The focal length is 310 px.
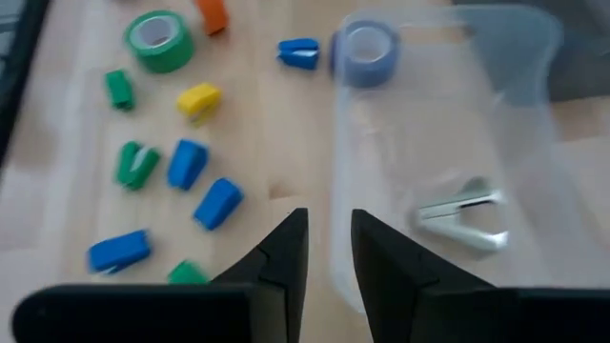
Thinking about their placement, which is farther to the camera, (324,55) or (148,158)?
(324,55)

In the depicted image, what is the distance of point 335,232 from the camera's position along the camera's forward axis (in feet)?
0.76

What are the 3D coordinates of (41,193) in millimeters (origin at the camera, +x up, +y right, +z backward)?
(-19, -224, -260)

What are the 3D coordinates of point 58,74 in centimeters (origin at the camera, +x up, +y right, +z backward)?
(10.0, -25.3, -31.5)

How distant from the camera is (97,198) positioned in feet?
0.84

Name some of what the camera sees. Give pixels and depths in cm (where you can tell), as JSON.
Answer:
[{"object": "metal stapler remover", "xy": [442, 219], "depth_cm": 21.5}, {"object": "small clear bin", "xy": [535, 114]}, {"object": "blue tape roll", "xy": [367, 53], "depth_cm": 27.3}]

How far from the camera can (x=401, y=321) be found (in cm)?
6.5

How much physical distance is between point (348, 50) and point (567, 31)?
21.7 cm

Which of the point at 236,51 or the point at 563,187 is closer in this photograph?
the point at 563,187

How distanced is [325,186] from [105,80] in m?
0.23

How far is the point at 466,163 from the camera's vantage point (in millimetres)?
248

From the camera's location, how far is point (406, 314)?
0.204 ft

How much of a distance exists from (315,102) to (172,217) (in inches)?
6.16

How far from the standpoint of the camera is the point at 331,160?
0.842 feet

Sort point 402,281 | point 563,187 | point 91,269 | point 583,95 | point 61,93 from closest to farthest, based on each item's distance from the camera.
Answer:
point 402,281, point 91,269, point 563,187, point 583,95, point 61,93

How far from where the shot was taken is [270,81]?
294mm

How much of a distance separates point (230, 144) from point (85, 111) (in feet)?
0.49

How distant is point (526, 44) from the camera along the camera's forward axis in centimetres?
21.4
